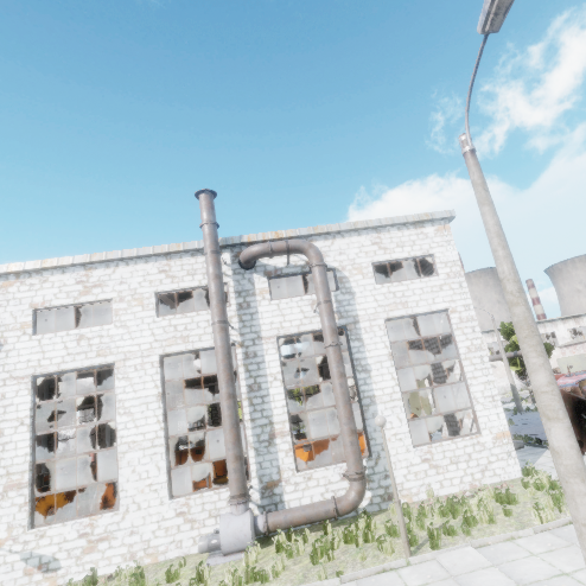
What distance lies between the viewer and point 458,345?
15.3m

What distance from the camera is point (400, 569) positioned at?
345 inches

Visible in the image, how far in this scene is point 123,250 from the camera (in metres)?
16.0

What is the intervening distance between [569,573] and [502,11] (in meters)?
10.6

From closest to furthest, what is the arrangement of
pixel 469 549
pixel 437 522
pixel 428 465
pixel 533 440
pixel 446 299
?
pixel 469 549
pixel 437 522
pixel 428 465
pixel 446 299
pixel 533 440

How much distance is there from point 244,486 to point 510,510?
8313 mm

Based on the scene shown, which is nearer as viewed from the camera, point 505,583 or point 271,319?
point 505,583

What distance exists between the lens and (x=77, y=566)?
13038 millimetres

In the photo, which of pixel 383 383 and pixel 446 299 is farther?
pixel 446 299

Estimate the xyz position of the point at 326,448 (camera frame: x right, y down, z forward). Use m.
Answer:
(1.56, 6.94, 16.66)

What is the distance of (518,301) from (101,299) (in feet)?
48.2

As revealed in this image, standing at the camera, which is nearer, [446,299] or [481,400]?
[481,400]

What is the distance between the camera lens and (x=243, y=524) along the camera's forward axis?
39.5 feet

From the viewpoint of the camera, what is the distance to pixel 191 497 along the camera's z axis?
13.6 metres

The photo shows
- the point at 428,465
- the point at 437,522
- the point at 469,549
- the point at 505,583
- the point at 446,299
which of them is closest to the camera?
the point at 505,583

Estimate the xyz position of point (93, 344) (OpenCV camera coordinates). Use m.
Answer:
(-7.51, 1.99, 15.14)

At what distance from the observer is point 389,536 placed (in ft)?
32.1

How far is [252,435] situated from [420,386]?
17615 millimetres

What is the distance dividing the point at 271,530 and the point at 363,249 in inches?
436

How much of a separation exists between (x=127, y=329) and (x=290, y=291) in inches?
472

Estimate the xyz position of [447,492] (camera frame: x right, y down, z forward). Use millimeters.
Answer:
(5814, 7485, 13629)

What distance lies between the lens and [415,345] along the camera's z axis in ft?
73.6

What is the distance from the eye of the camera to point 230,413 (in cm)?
1323
